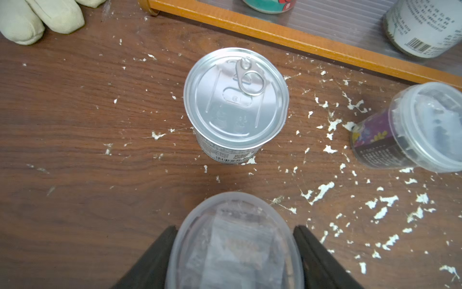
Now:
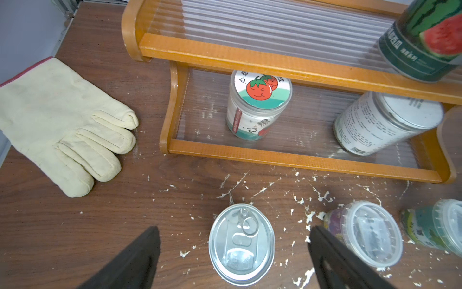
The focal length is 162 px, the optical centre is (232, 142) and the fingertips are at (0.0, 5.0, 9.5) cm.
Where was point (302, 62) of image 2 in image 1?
out of view
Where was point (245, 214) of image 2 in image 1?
[247, 67]
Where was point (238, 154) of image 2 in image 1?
[246, 23]
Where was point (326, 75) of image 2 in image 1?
out of view
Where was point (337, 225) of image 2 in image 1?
[371, 132]
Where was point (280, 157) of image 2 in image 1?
[305, 37]
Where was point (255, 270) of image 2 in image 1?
[254, 135]
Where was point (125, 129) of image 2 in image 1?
out of view
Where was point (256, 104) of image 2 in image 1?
out of view
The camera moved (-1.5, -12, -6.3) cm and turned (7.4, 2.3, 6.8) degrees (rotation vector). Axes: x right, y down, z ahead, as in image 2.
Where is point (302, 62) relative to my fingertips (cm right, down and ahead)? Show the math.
Match in image 1: out of view, so can't triangulate
Estimated depth ≈ 15.8 cm
Right of the camera ≈ 6.8 cm
Down from the camera ≈ -7.4 cm
Offset = (right, down, depth) - fingertips = (6.8, -7.4, 15.8) - (0.0, 5.0, 9.5) = (6.8, -12.4, 6.3) cm
Would the fingertips close on that exact spot? no
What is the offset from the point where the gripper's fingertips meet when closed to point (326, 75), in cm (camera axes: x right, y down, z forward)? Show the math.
Match in image 1: out of view, so can't triangulate
Estimated depth ≈ 15.4 cm
Right of the camera ≈ 8.9 cm
Down from the camera ≈ -6.0 cm
Offset = (right, down, depth) - fingertips = (8.9, -6.0, 15.4) - (0.0, 5.0, 9.5) = (8.9, -11.0, 5.9) cm
Would the fingertips close on that exact spot? no
